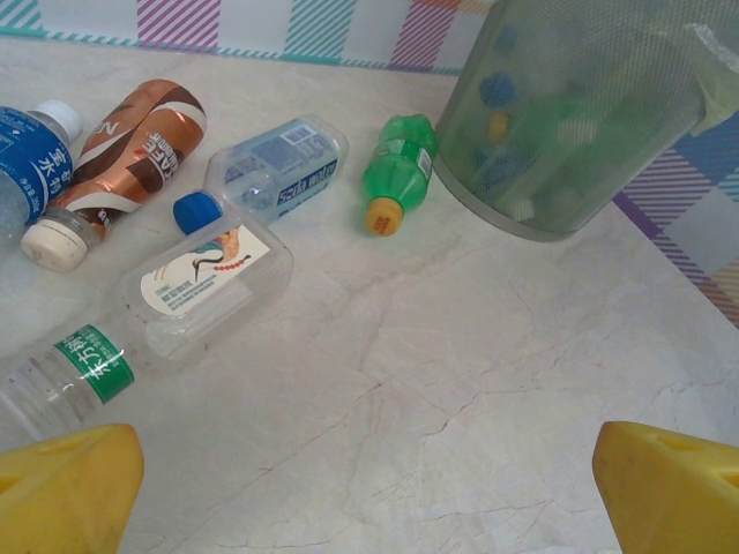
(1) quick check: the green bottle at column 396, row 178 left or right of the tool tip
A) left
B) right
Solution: B) right
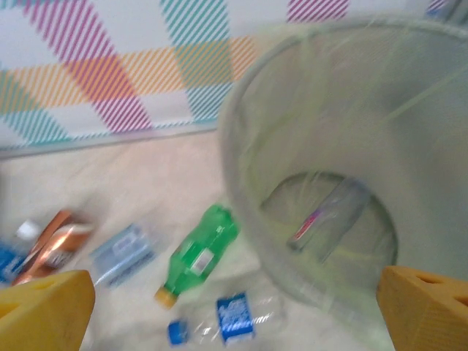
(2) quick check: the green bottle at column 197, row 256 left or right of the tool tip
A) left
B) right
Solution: A) left
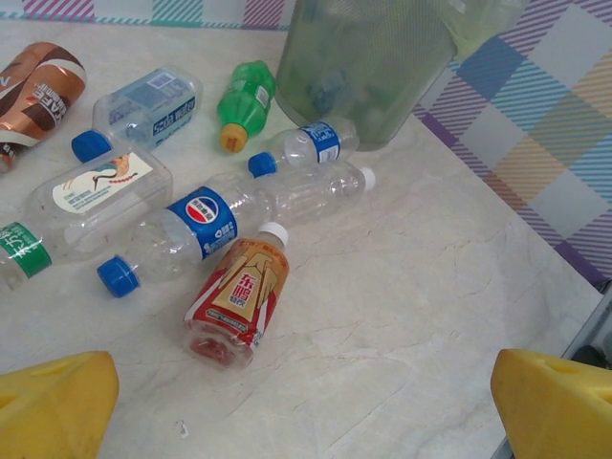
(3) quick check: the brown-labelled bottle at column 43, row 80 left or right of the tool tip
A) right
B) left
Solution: B) left
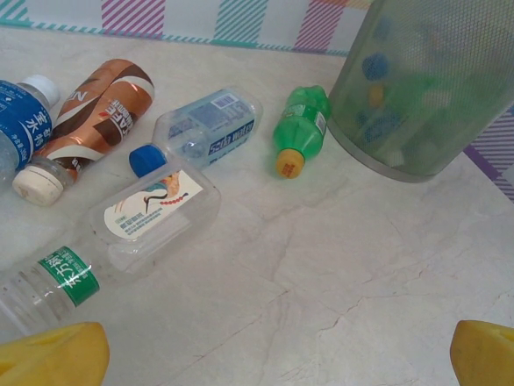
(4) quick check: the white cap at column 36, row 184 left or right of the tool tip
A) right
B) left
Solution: B) left
